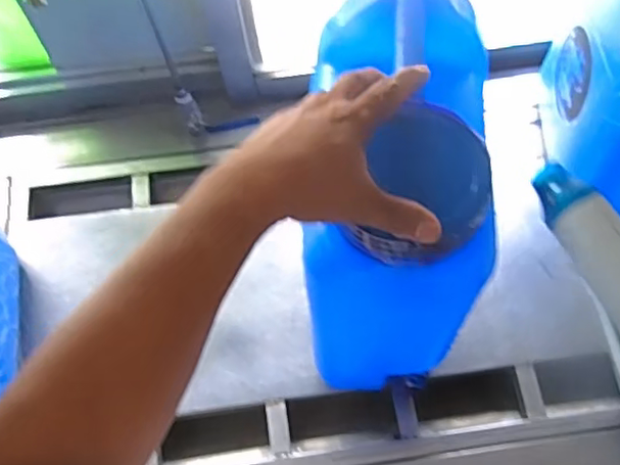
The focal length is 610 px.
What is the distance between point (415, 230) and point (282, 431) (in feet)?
1.603

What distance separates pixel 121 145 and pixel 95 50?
15.6 centimetres

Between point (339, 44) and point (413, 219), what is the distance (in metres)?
0.270

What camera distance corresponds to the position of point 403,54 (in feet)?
1.738

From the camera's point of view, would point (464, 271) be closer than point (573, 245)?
No

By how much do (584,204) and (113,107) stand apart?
2.932 feet

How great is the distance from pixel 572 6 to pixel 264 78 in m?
0.815

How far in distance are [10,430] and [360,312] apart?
0.369 metres

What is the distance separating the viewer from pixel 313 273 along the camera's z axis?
1.778ft

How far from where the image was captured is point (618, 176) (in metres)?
0.778

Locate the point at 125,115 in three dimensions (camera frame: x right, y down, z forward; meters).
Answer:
(-0.313, -0.194, 1.090)

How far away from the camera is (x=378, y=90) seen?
1.364ft

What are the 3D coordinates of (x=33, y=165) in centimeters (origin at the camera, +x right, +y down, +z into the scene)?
(-45.3, -10.6, 104.8)

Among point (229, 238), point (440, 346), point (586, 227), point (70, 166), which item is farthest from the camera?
point (70, 166)

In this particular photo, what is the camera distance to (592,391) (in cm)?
84.2

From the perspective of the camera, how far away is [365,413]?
90.0cm

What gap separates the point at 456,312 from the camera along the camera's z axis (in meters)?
0.579

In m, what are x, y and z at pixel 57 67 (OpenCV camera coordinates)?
(-0.418, -0.269, 1.080)

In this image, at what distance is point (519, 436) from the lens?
2.612 feet

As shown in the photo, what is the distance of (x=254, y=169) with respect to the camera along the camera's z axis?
367mm

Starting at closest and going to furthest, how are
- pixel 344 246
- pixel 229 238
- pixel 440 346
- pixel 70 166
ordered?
1. pixel 229 238
2. pixel 344 246
3. pixel 440 346
4. pixel 70 166

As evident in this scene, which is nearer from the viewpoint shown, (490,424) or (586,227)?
(586,227)
